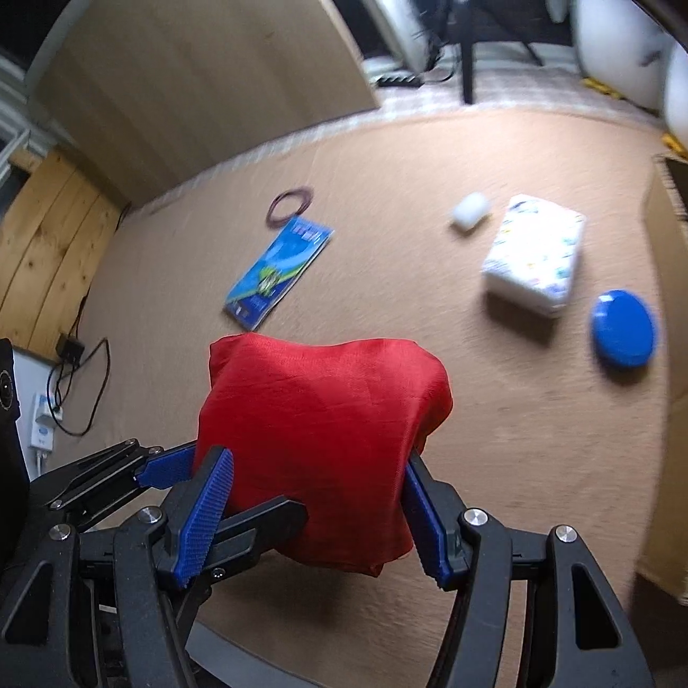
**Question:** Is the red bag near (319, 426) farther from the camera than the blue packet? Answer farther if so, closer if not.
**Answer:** closer

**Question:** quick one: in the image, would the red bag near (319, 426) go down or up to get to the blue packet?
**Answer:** up

